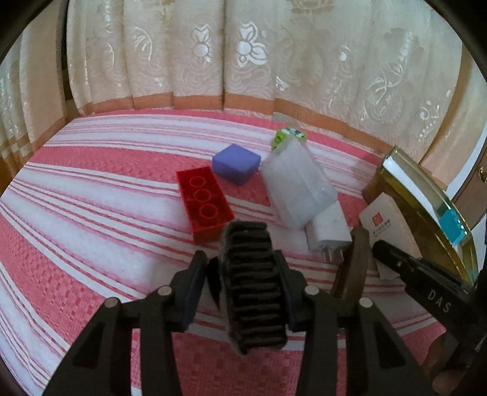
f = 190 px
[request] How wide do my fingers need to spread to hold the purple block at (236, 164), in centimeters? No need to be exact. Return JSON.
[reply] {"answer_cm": 4}
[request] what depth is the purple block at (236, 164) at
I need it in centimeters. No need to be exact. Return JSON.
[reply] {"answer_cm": 18}
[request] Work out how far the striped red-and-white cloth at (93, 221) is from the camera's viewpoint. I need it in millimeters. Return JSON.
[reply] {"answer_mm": 136}
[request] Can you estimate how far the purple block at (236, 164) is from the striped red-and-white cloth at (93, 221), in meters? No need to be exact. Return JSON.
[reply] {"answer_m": 0.15}
